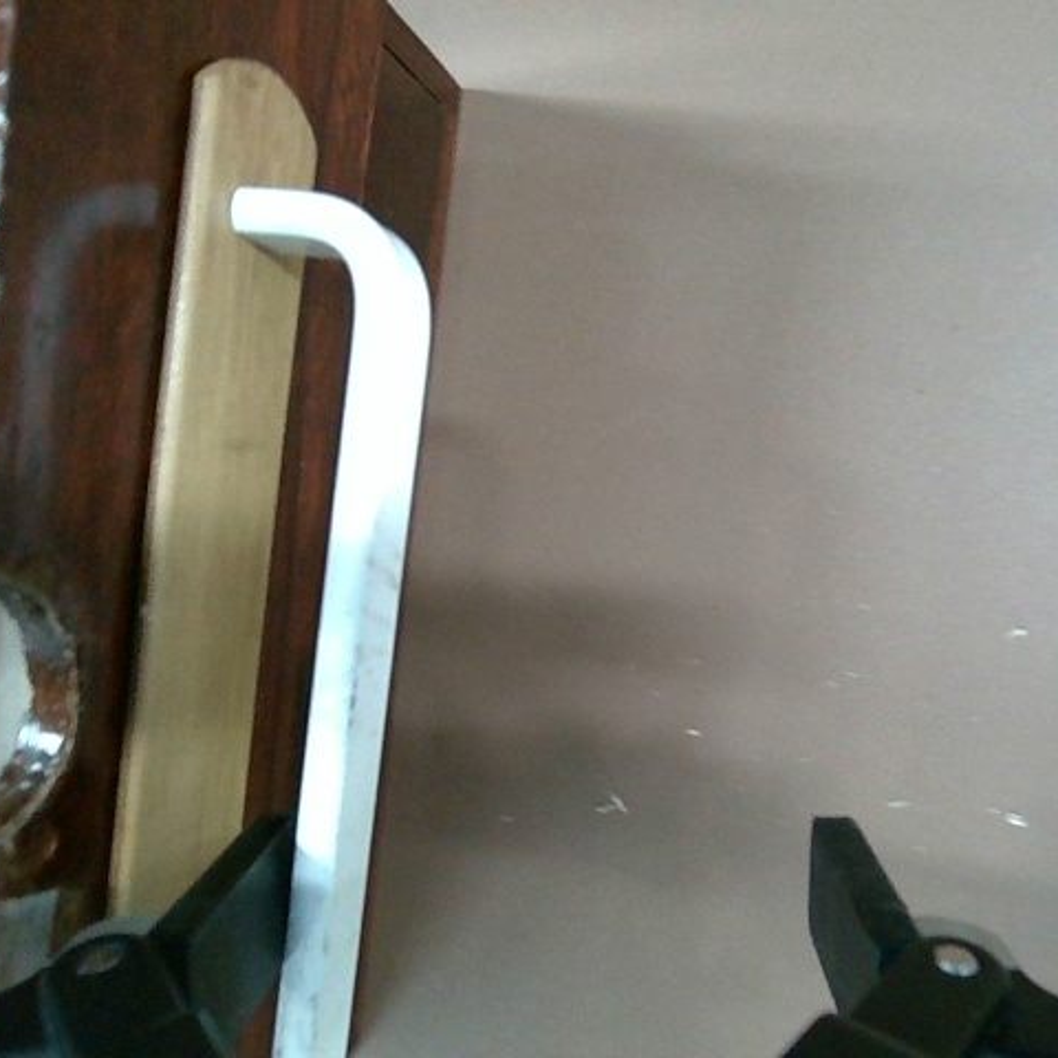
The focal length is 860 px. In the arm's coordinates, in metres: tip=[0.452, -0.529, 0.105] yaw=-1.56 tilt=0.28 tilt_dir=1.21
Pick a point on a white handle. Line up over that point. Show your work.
White handle: at (289, 221)
Where the gripper would land: (674, 735)
Error right in the picture ≈ -0.029 m
Error up in the picture ≈ 0.113 m
Picture right, in the arm's axes = (cos(yaw), sin(yaw)) = (cos(-1.56), sin(-1.56)) = (0.011, -1.000)
Picture up, in the arm's axes = (-sin(yaw), cos(yaw)) = (1.000, 0.011)
Move = error right × picture right + error up × picture up = -0.029 × (0.011, -1.000) + 0.113 × (1.000, 0.011) = (0.113, 0.030) m
New position = tip + move = (0.452, -0.529) + (0.113, 0.030) = (0.565, -0.499) m
Length of the move = √(0.113² + 0.030²) = 0.117 m
Lined up already (within 0.02 m)? 0.117 ≥ 0.02, so no
